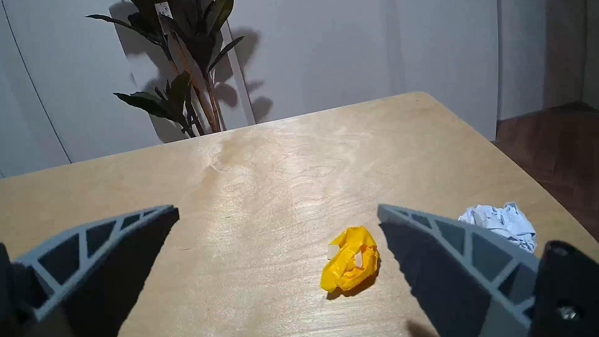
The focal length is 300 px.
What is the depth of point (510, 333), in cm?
5.2
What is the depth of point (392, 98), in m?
0.460
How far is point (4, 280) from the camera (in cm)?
5.2
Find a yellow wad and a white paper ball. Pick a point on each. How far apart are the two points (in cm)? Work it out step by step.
Yellow wad: at (350, 260), depth ≈ 19.0 cm
White paper ball: at (501, 222), depth ≈ 18.6 cm
Difference across the image ≈ 10.7 cm
Depth difference = 19.0 - 18.6 = 0.4 cm
Total distance = sqrt(difference across the image^2 + depth difference^2) = sqrt(10.7^2 + 0.4^2) = 10.7 cm
